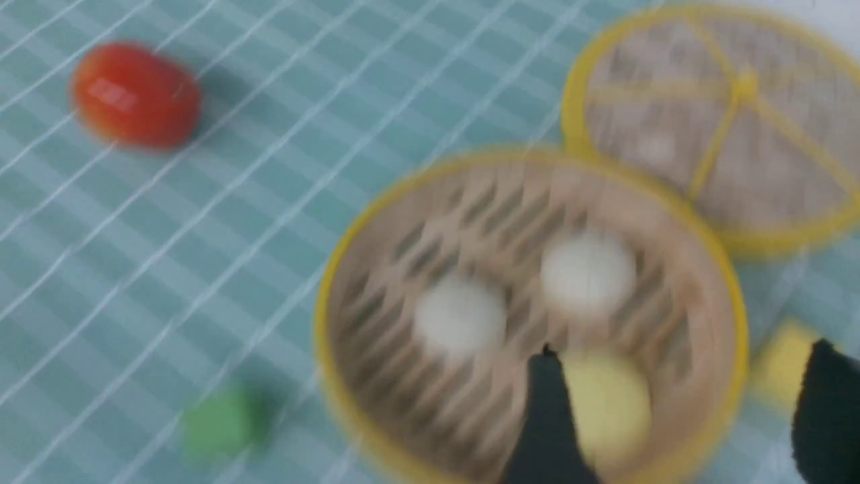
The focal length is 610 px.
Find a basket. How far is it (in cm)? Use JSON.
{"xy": [470, 219], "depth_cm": 40.8}
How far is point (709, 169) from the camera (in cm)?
41.2
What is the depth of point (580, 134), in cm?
44.7
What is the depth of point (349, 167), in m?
0.504
